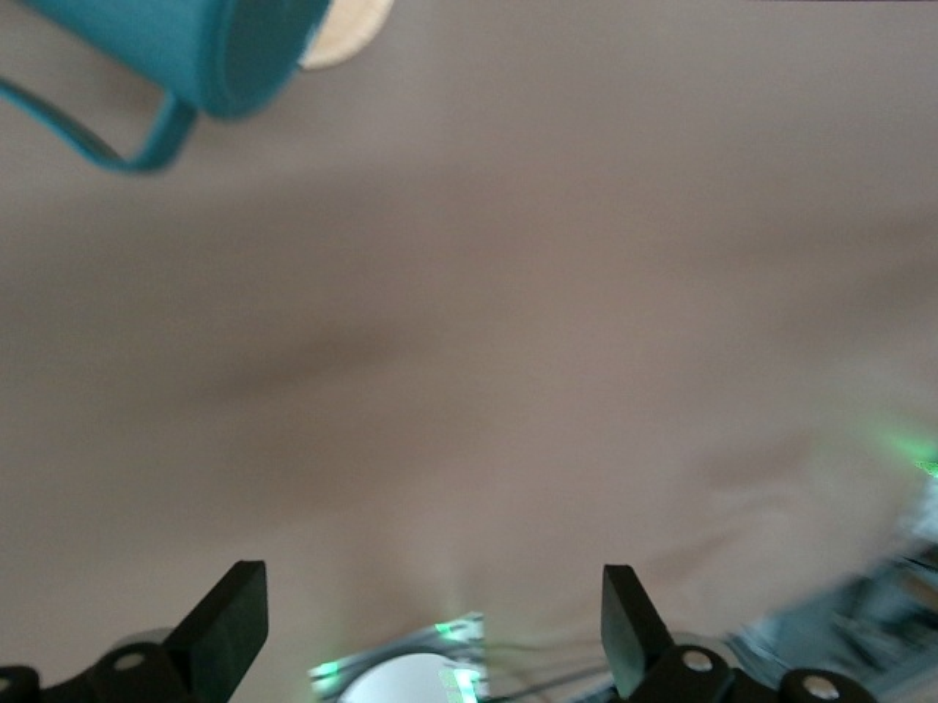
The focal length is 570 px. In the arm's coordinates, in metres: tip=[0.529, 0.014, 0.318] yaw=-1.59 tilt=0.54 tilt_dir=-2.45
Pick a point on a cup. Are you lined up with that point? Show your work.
Cup: pixel (198, 44)
Spot straight below the gripper: (304, 259)
Gap right in the picture ~ -0.038 m
Gap up in the picture ~ 0.139 m
Picture right, in the arm's axes = (cos(yaw), sin(yaw)) = (cos(-1.59), sin(-1.59)) = (-0.019, -1.000)
Picture up, in the arm's axes = (-sin(yaw), cos(yaw)) = (1.000, -0.019)
Move = gap right * picture right + gap up * picture up = -0.038 * (-0.019, -1.000) + 0.139 * (1.000, -0.019) = (0.140, 0.035) m
Goal = tip + move = (0.529, 0.014) + (0.140, 0.035) = (0.669, 0.049) m
Length of the move = sqrt(0.140**2 + 0.035**2) = 0.144 m
Lined up (within 0.02 m)? 0.144 >= 0.02, so no
